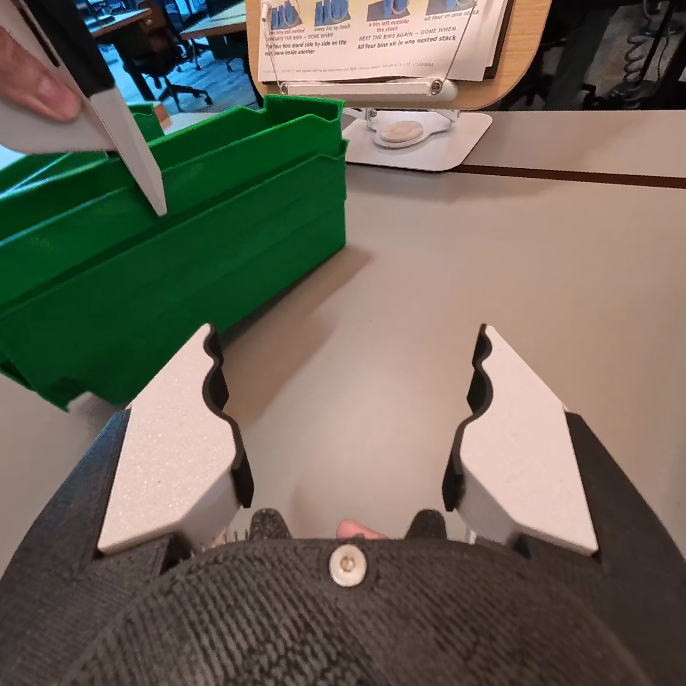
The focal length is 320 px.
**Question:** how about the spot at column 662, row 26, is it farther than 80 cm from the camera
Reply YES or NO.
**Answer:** YES

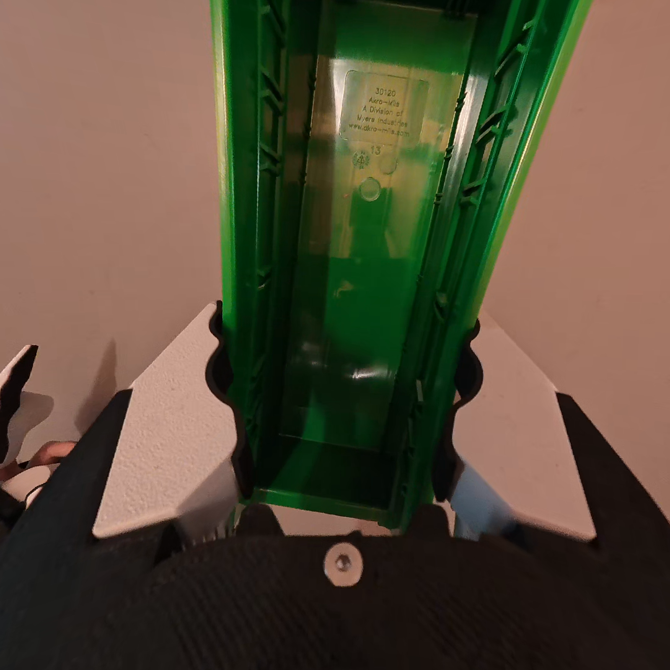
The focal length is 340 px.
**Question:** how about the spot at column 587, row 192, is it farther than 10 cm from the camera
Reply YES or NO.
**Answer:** YES

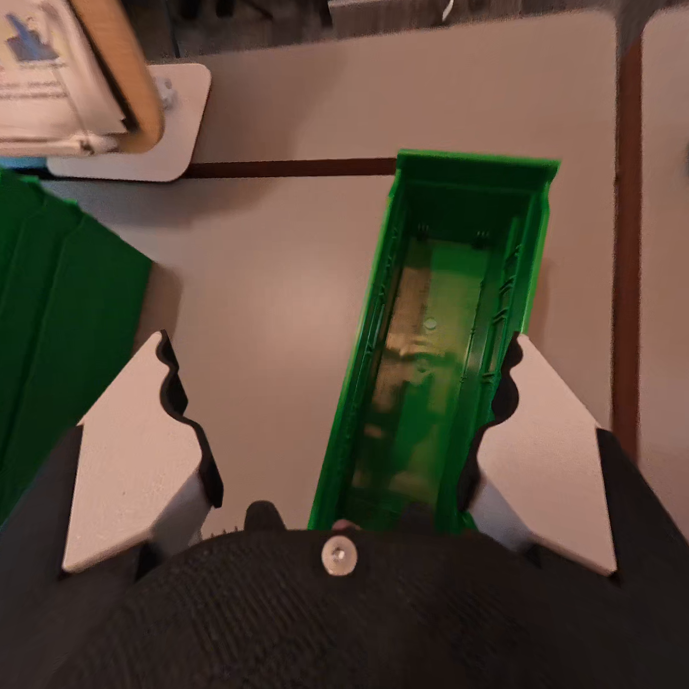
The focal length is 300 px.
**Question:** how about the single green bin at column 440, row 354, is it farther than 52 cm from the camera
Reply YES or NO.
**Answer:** NO

